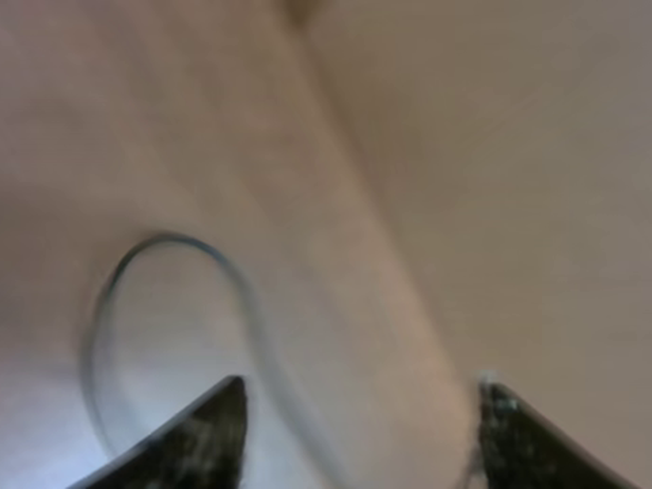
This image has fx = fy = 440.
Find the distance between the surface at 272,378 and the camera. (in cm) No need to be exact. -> 31
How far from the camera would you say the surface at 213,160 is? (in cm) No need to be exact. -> 32
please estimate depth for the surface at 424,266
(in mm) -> 403
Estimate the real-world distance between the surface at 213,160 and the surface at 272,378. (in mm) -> 156
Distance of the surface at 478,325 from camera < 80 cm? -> yes
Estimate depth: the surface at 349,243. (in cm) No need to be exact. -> 37
